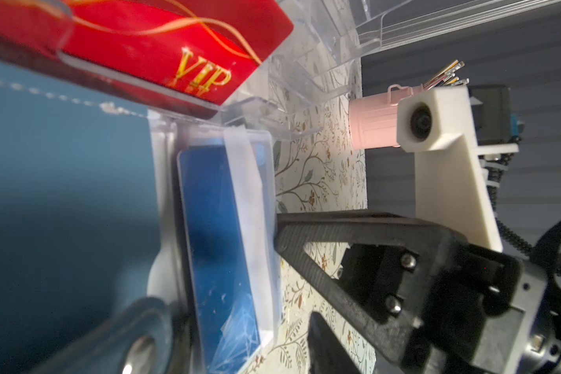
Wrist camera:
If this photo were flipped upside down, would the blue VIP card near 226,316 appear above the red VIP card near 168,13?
yes
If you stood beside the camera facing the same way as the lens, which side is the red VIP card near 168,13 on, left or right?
left
